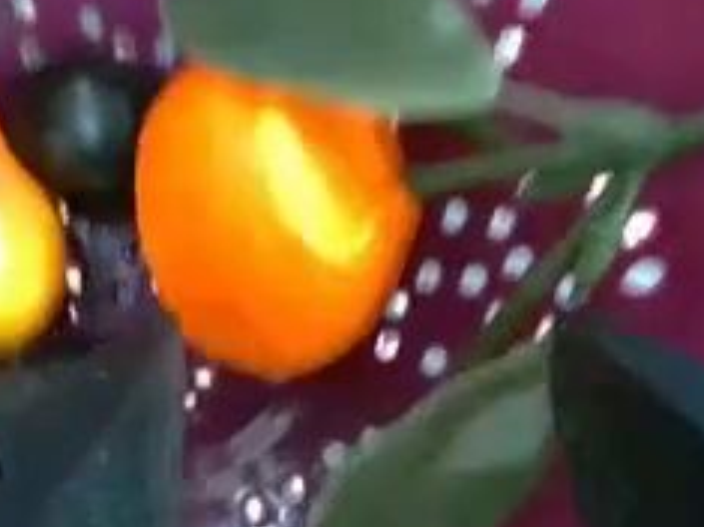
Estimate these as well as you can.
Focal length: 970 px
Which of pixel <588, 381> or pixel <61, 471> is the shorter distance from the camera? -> Pixel <61, 471> is closer to the camera.
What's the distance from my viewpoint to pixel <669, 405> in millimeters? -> It's 83 millimetres away.
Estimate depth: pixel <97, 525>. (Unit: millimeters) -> It's 74 millimetres away.
